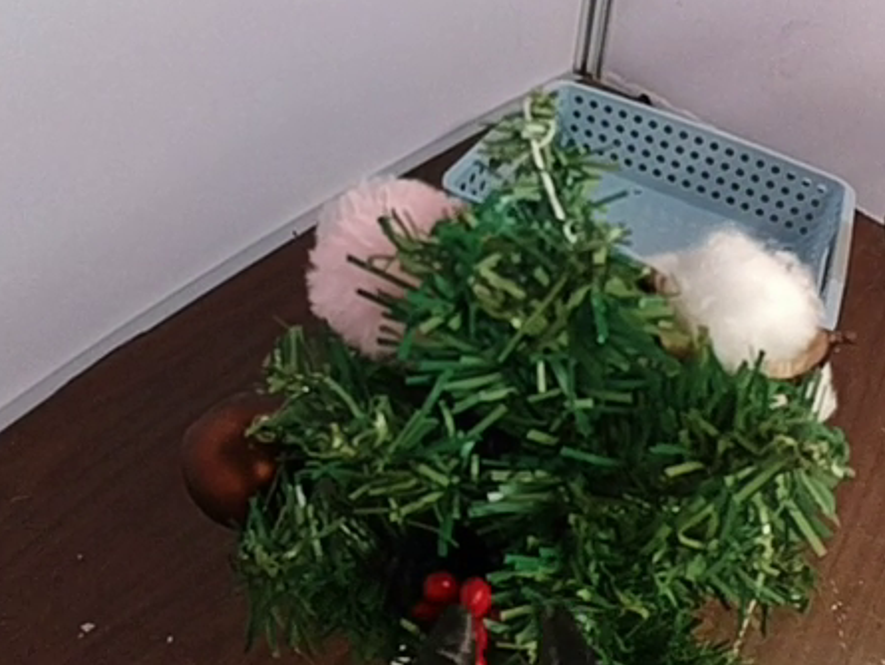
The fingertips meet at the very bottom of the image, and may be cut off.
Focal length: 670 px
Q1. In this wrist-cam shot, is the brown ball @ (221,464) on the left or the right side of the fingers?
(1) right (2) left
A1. (2) left

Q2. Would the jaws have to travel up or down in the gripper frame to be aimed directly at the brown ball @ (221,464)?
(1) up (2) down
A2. (2) down

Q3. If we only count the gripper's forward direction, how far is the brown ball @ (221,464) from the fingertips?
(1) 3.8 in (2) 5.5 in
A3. (1) 3.8 in

